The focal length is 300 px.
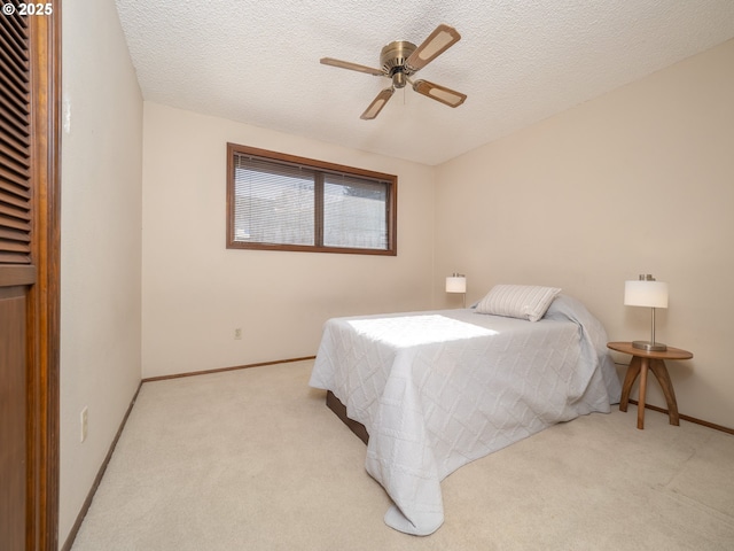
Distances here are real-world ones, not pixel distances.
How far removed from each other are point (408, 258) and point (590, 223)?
6.81 ft

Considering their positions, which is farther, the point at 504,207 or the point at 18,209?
the point at 504,207

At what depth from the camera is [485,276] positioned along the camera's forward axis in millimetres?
3604

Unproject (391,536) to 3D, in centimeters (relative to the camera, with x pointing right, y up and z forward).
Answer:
(9, -98, 114)

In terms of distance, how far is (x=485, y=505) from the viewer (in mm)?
1292

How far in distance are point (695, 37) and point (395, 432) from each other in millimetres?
3007

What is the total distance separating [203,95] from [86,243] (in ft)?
6.48

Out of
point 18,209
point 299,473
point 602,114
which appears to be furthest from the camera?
point 602,114

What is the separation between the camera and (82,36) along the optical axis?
121cm

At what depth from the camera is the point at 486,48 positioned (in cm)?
203

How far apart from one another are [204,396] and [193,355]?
2.19 feet

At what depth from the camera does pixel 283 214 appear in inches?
134

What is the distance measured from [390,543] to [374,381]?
0.69m

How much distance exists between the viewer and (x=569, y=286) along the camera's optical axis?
2803 millimetres

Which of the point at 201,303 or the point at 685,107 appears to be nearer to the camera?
the point at 685,107

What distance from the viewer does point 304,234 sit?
352cm

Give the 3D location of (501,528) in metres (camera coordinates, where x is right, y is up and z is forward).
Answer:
(0.52, -0.98, 1.18)

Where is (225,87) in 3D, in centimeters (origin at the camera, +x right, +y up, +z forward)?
(-117, 155, 251)

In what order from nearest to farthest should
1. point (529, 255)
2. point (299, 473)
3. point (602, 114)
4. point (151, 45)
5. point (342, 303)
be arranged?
point (299, 473) → point (151, 45) → point (602, 114) → point (529, 255) → point (342, 303)

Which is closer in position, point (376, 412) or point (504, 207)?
point (376, 412)

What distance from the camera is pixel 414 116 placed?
9.59ft

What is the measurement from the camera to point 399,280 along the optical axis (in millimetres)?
4121

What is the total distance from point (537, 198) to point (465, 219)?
95cm
